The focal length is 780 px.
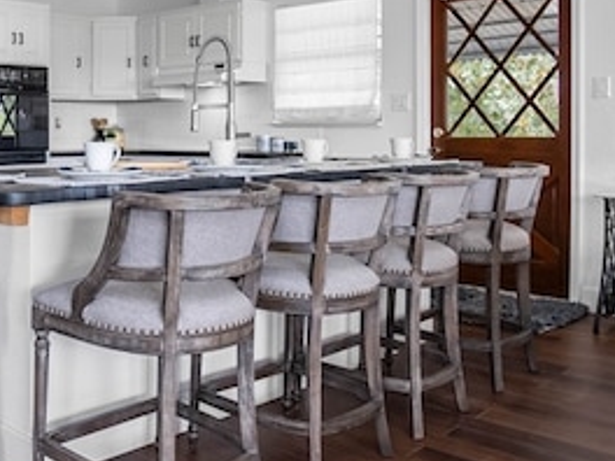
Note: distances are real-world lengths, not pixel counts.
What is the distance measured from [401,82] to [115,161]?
320cm

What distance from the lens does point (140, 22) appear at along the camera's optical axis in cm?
678

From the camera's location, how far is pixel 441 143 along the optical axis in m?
5.62

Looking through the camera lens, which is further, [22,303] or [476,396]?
[476,396]

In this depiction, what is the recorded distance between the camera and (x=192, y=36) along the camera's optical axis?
6346 mm

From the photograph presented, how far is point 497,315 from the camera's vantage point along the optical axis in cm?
340

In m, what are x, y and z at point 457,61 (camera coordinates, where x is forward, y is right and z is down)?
(5.53, 0.98, -1.16)

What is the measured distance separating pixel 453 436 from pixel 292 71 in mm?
3882

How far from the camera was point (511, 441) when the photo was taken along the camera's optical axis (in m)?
2.87

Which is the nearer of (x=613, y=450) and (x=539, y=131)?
(x=613, y=450)

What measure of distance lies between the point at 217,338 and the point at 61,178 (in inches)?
31.0

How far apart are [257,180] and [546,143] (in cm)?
302

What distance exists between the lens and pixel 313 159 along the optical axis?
375 cm

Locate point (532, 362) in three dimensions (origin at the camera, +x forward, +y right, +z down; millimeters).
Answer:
(3695, 917, 542)

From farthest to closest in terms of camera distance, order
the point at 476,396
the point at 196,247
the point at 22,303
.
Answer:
the point at 476,396
the point at 22,303
the point at 196,247

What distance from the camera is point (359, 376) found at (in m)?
2.79

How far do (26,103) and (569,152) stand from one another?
12.9ft

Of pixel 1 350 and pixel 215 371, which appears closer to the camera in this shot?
pixel 1 350

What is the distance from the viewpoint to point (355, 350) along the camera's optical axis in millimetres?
3564

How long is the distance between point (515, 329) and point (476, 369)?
799 millimetres

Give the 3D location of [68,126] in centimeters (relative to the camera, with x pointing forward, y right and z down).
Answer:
(706, -224, -97)

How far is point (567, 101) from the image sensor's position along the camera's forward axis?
16.7 ft

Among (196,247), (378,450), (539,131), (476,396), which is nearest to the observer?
(196,247)
